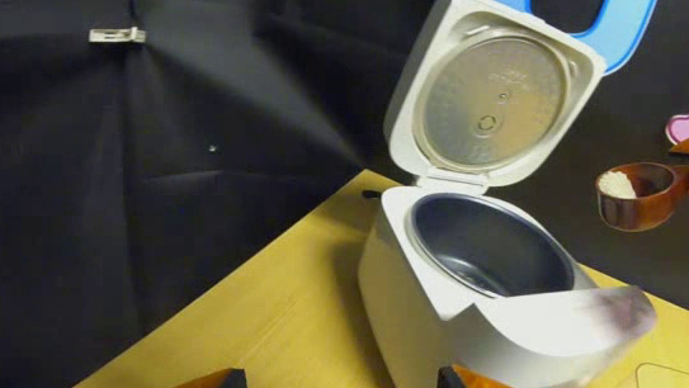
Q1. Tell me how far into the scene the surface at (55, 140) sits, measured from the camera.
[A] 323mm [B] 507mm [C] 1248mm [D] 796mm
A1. [B]

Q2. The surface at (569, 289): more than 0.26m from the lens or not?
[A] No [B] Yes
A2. [B]

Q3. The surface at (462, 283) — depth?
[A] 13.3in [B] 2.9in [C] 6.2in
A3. [A]

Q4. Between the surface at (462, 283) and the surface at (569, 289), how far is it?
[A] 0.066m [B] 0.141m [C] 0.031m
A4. [B]

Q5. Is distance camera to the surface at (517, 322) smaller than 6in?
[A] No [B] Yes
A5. [A]

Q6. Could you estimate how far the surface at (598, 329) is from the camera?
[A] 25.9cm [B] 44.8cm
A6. [A]

